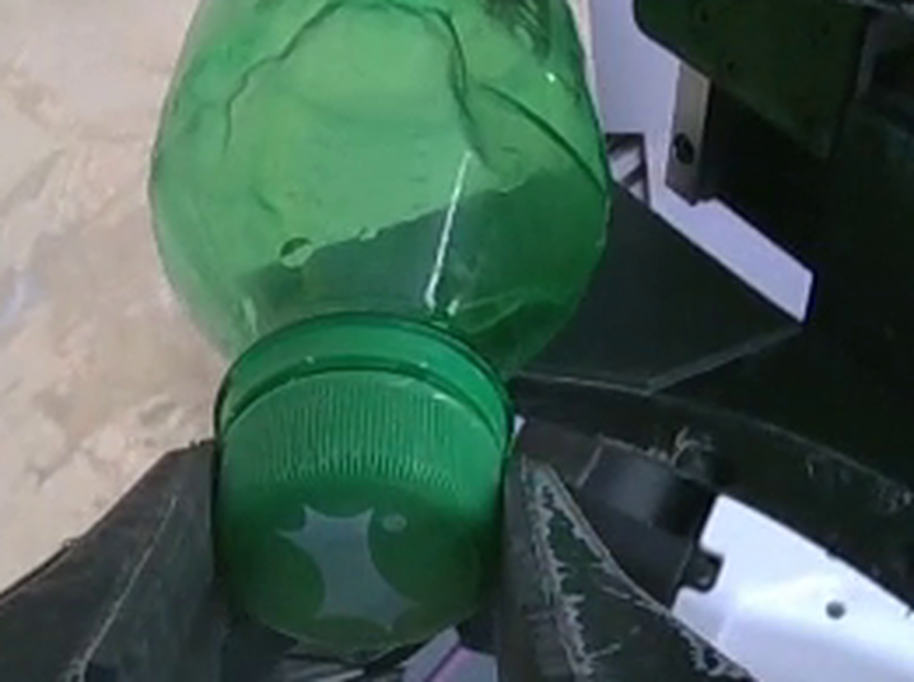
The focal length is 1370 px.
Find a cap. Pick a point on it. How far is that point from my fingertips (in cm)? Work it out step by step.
Where the fingertips would meet: pixel (356, 478), depth ~ 14.8 cm
Cap: pixel (362, 473), depth ~ 13.0 cm
Forward = object depth - fingertip depth = 13.0 - 14.8 = -1.8 cm
Right of the fingertips ~ 0.2 cm
Down from the fingertips ~ -0.3 cm
Distance = sqrt(forward**2 + right**2 + down**2) = sqrt((-1.8)**2 + 0.2**2 + (-0.3)**2) = 1.8 cm
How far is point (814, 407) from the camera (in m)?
0.199
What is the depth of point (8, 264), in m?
0.381
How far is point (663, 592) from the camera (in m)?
0.392
